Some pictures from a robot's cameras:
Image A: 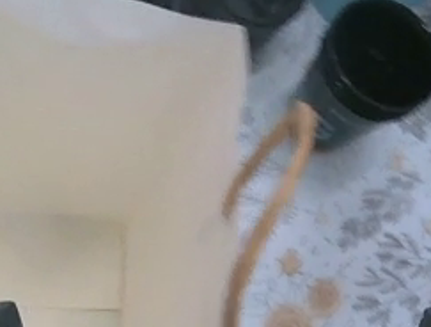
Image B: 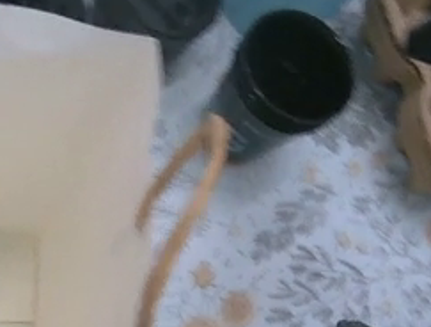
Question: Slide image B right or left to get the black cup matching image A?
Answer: right

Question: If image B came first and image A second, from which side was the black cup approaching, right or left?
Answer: left

